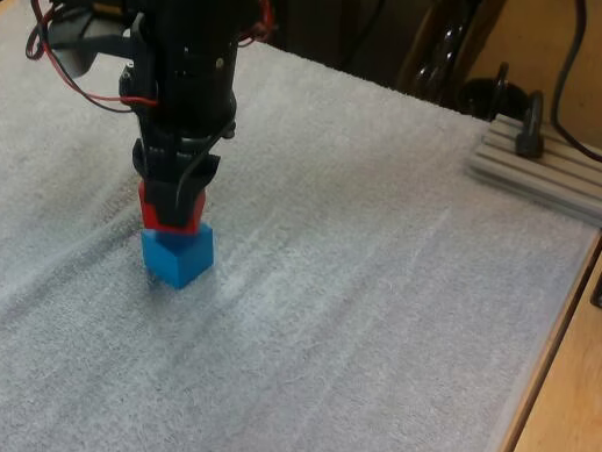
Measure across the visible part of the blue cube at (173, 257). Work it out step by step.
Physical size ≈ 5.3 cm
Edges: (145, 261), (213, 253)
Size in pixels = √((213 - 145)² + (261 - 253)²) = 68 px
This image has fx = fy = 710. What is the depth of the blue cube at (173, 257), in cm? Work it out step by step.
Distance = focal length · physical size / size in pixels = 710 · 5.3 / 68 = 55.3 cm
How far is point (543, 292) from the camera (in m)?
0.539
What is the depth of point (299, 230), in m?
0.584
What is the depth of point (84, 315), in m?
0.525
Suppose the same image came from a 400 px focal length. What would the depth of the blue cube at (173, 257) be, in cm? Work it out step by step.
Distance = focal length · physical size / size in pixels = 400 · 5.3 / 68 = 31.2 cm
